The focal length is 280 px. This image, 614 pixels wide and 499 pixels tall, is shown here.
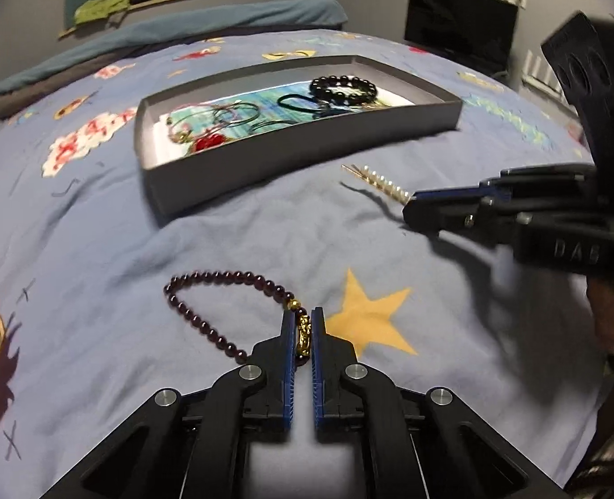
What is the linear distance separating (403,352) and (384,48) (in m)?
0.848

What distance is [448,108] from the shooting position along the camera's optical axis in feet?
0.699

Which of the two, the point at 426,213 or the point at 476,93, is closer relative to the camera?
the point at 426,213

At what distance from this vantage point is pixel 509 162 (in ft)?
0.671

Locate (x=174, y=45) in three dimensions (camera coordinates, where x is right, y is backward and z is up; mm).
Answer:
(-497, -734, 770)

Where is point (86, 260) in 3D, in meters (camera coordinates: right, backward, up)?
(-0.132, -0.126, -0.006)

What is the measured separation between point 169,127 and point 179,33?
92.0cm

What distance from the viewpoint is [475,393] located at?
8.9 cm

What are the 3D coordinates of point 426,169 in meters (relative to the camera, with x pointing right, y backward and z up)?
(0.089, -0.185, 0.060)

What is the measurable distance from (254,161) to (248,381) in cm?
12.7

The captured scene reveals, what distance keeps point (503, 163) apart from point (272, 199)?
0.215 meters

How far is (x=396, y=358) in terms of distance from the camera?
0.330 feet

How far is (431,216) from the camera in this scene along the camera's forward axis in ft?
0.444

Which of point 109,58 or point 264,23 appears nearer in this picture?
point 109,58

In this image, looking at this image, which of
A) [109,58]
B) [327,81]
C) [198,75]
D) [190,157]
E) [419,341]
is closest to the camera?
[419,341]

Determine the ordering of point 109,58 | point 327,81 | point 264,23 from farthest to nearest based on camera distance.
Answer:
point 264,23, point 109,58, point 327,81

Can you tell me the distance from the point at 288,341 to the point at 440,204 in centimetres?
10.1

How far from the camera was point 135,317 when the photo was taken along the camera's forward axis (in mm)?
110

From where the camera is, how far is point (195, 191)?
15.2cm

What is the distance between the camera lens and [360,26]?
5.289 ft

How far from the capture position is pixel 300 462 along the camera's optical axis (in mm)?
75

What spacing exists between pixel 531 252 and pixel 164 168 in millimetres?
177

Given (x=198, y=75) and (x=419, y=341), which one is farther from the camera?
(x=198, y=75)
